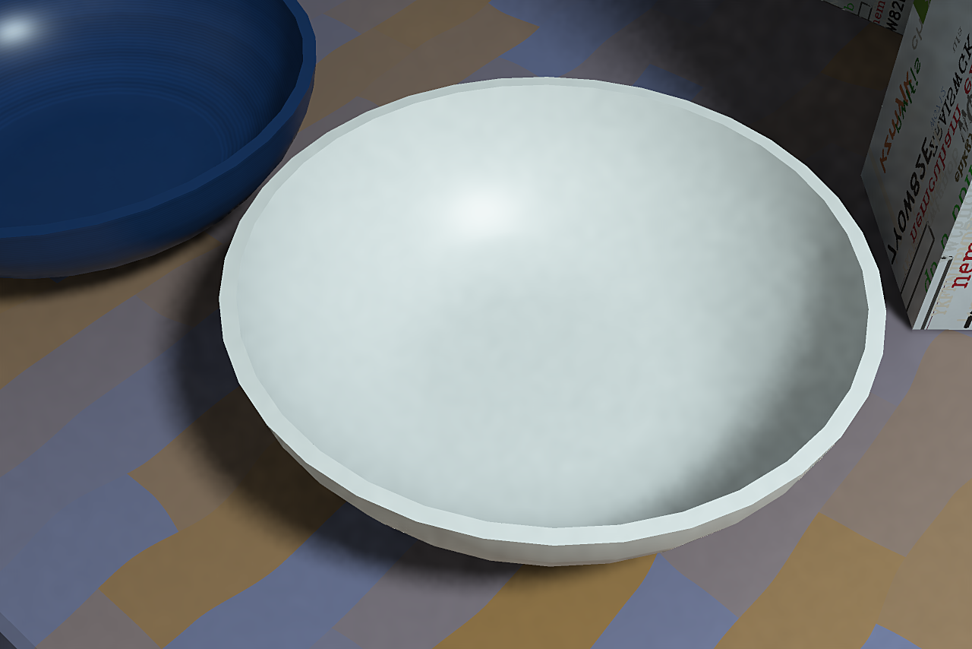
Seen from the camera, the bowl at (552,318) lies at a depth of 24.0 centimeters.
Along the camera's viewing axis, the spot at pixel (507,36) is 32.2 centimeters out.
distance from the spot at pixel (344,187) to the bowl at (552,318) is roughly 5.2 centimeters
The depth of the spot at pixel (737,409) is 21.7 centimeters.
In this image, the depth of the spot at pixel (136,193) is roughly 26.8 centimeters.
